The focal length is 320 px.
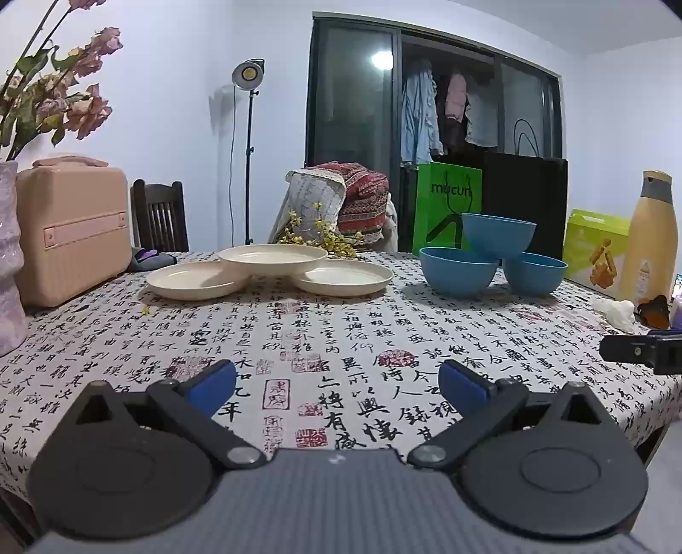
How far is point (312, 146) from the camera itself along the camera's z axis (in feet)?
6.933

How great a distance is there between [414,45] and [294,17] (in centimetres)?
110.9

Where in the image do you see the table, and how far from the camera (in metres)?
(341, 341), 0.364 metres

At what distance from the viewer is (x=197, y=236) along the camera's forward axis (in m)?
1.605

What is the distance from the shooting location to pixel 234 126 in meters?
1.780

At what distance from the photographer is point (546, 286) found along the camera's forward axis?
517 mm

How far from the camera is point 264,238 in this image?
6.644 feet

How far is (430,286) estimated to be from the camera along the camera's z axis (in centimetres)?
60.1

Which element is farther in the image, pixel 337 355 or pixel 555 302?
pixel 555 302

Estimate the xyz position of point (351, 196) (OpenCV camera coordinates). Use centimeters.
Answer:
(5.9, -37.3, 132.1)

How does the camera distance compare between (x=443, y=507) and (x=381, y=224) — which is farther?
(x=381, y=224)

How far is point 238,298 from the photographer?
1.617 feet

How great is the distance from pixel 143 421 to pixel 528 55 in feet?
11.019

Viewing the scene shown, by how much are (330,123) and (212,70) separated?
3.069 feet

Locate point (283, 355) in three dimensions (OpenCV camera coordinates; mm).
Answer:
(-57, 75, 327)

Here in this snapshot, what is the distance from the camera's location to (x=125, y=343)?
31.1 cm

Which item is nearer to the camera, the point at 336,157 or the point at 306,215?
the point at 306,215

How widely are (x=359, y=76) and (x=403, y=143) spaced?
898 millimetres
